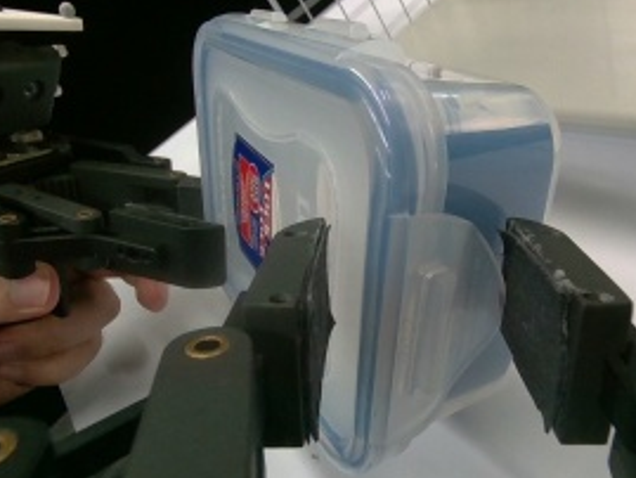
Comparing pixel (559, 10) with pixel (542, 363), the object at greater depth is pixel (559, 10).
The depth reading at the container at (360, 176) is 9.5cm.
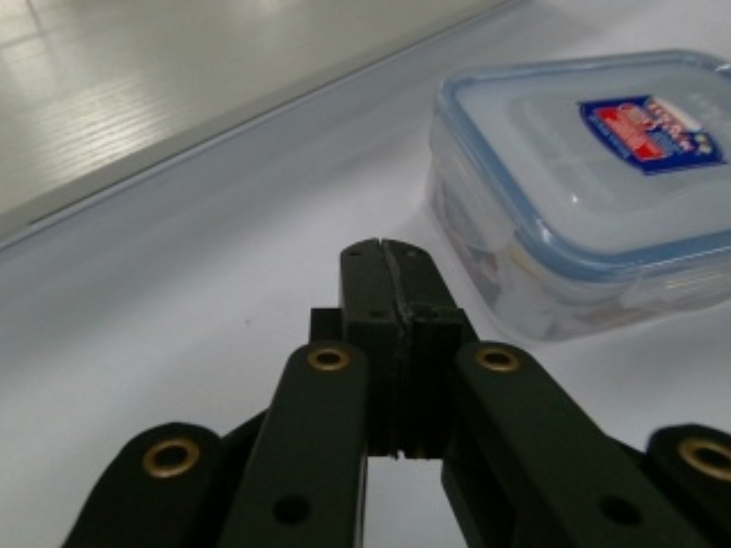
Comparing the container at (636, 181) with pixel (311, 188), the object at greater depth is pixel (311, 188).
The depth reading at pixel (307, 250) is 18.7cm.
